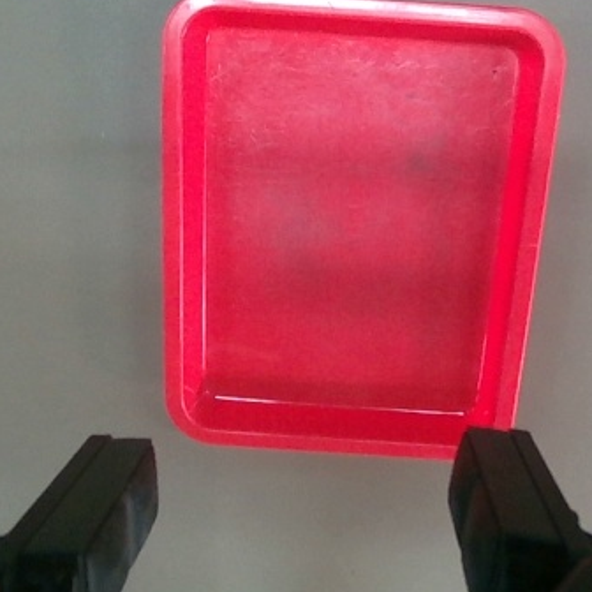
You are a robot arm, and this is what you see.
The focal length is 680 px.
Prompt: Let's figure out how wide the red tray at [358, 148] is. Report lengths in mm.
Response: About 262 millimeters

